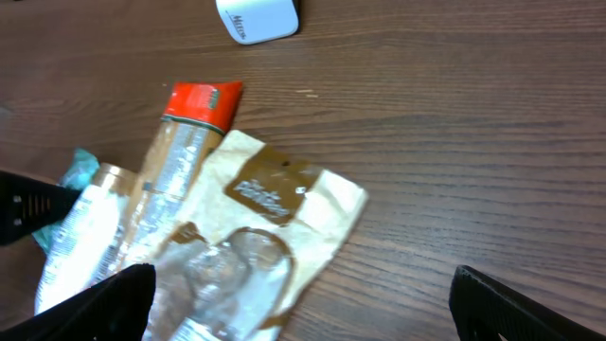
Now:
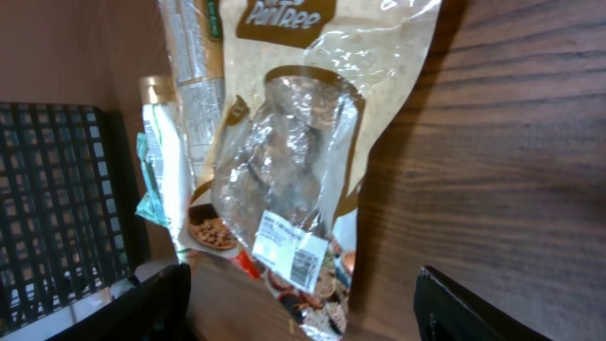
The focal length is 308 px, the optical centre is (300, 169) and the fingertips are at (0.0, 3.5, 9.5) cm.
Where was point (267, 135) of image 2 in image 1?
[215, 262]
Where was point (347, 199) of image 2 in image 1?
[272, 318]
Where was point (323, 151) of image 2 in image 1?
[250, 282]
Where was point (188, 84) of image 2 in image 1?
[163, 195]
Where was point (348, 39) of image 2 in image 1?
[301, 232]
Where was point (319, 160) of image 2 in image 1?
[245, 288]
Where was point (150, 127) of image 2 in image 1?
[87, 206]
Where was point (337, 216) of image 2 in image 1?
[257, 329]
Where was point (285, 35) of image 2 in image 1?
[264, 212]
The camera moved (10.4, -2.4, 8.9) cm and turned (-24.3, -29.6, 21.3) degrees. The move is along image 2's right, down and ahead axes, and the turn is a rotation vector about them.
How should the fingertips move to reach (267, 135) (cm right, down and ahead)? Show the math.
Same point in image 1: (215, 262)
Lens distortion: small
Corrected for the turn = (215, 262) rotated by (24.3, 29.6, -21.3) degrees = (391, 122)
Parallax in x = 391 - 267 = 124 px
Pixels from centre = 391 - 300 = 91 px
Depth = (focal length * move right - pixels from centre * move ahead) / parallax = (308 * 10.4 - 91 * 8.9) / 124 = (3203.2 - 809.9) / 124 = 2393.3 / 124 = 19.3 cm
Right of the camera = (x - centre x) * depth / focal length = (267 - 300) * 19.3 / 308 = -2.1 cm
Down from the camera = (y - centre y) * depth / focal length = (135 - 169) * 19.3 / 308 = -2.1 cm
From the fingertips = (right, down, depth) - fingertips = (-2.1, -2.1, 19.3) - (0.0, 3.5, 9.5) = (-2.1, -5.6, 9.8) cm
Is that point where the fingertips would close? no
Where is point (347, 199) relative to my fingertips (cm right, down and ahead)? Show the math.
Same point in image 1: (272, 318)
Lens distortion: small
Corrected for the turn = (272, 318) rotated by (24.3, 29.6, -21.3) degrees = (468, 155)
Parallax in x = 468 - 347 = 121 px
Pixels from centre = 468 - 300 = 168 px
Depth = (focal length * move right - pixels from centre * move ahead) / parallax = (308 * 10.4 - 168 * 8.9) / 121 = (3203.2 - 1495.2) / 121 = 1708 / 121 = 14.1 cm
Right of the camera = (x - centre x) * depth / focal length = (347 - 300) * 14.1 / 308 = 2.2 cm
Down from the camera = (y - centre y) * depth / focal length = (199 - 169) * 14.1 / 308 = 1.4 cm
From the fingertips = (right, down, depth) - fingertips = (2.2, 1.4, 14.1) - (0.0, 3.5, 9.5) = (2.2, -2.1, 4.6) cm
Is that point where the fingertips would close? no
